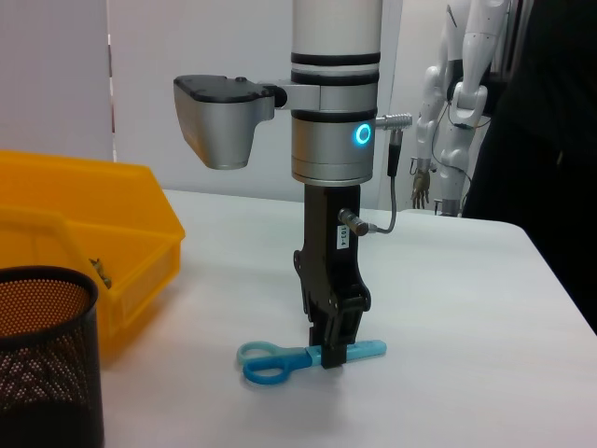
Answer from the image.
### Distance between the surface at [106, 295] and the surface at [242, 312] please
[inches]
5.8 inches

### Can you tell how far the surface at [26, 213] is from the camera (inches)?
15.3 inches

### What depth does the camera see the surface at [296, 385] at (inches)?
16.6 inches

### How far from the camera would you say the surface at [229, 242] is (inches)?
26.7 inches

